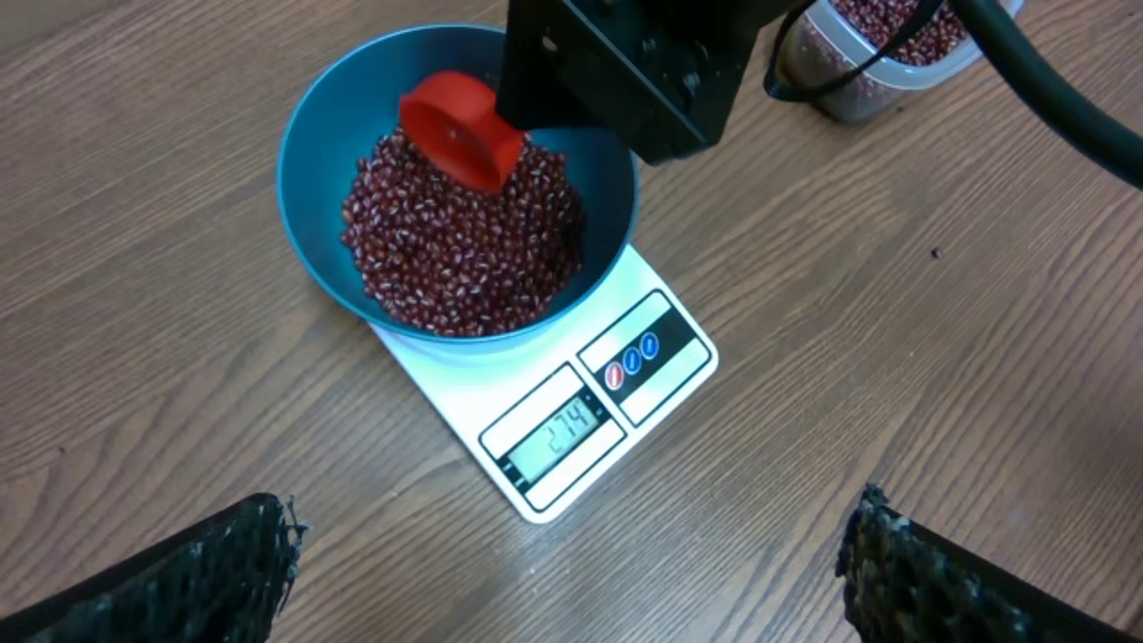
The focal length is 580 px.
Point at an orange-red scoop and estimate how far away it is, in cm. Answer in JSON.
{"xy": [467, 140], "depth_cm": 28.8}
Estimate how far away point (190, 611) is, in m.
0.07
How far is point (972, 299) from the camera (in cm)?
41.1
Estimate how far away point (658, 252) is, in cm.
38.6
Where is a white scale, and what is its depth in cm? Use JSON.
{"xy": [549, 402], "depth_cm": 32.8}
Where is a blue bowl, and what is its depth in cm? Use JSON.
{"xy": [347, 109], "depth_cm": 29.2}
